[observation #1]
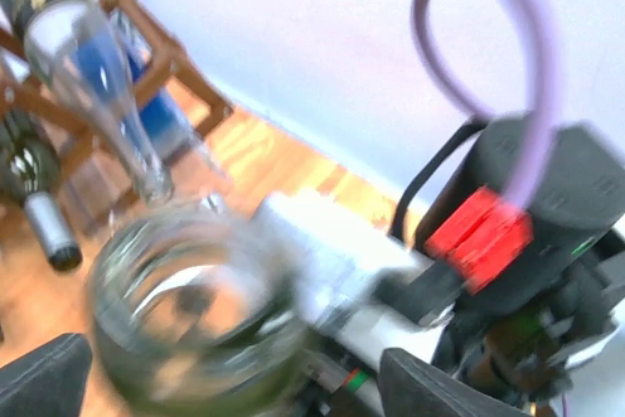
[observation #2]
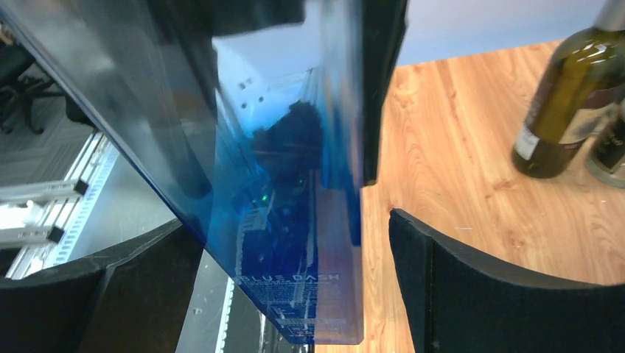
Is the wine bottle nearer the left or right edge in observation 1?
left

